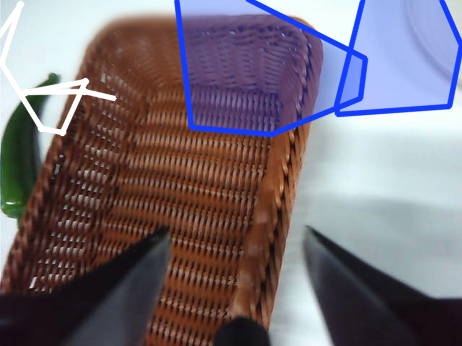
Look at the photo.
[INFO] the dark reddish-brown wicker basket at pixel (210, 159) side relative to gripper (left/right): Left.
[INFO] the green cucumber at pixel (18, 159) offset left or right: Left 20 centimeters.
